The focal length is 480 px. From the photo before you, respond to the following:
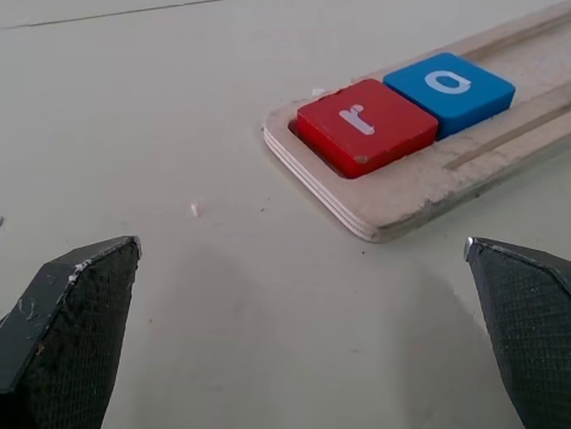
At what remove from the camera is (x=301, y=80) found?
17.0cm

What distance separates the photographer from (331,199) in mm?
127

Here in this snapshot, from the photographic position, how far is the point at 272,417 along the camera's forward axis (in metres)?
0.090

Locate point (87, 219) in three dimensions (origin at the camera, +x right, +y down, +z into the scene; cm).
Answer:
(-5.5, 0.1, 12.8)

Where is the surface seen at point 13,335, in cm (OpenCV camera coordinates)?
(-3.6, 1.6, 6.0)

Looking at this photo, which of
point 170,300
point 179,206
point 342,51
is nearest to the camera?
point 170,300

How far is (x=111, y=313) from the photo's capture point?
83mm

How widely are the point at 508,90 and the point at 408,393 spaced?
0.103 m

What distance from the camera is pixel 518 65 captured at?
0.171m

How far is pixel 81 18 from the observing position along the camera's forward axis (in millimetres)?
214

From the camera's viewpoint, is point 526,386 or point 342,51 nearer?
point 526,386

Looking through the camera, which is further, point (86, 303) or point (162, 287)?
point (162, 287)

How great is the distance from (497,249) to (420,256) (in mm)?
24

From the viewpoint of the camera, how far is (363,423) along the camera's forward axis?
8.9cm

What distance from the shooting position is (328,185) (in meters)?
0.130

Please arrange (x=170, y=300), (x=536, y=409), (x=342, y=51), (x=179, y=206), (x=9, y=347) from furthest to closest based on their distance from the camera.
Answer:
(x=342, y=51), (x=179, y=206), (x=170, y=300), (x=536, y=409), (x=9, y=347)

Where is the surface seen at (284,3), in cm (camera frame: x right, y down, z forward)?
(0.0, -9.6, 21.4)

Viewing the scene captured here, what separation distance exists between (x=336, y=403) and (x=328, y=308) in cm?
2.2

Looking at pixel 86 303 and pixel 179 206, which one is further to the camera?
pixel 179 206

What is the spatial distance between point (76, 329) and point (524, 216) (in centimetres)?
10.9

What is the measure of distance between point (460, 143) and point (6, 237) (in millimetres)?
131

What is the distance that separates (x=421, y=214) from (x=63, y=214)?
9.7 centimetres

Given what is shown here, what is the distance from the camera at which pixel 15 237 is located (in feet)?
0.405
